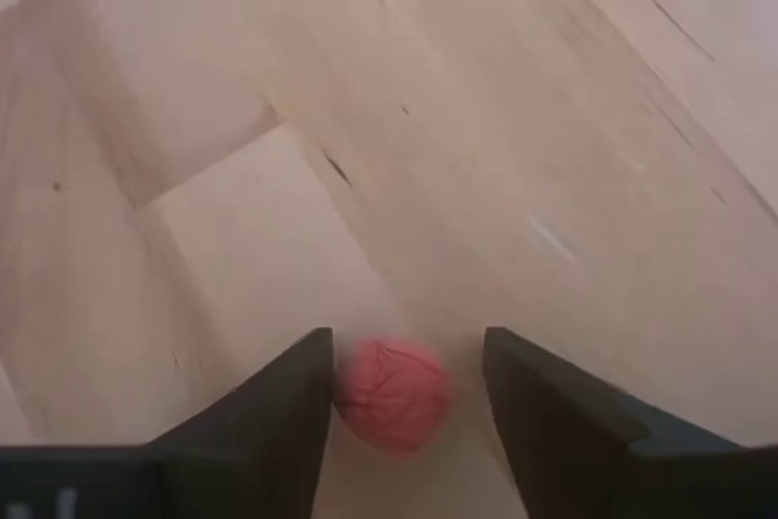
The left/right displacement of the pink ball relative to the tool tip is 0.6 cm left.
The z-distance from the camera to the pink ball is 10.1 cm.
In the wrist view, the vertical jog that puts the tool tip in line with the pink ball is 0.4 cm down.
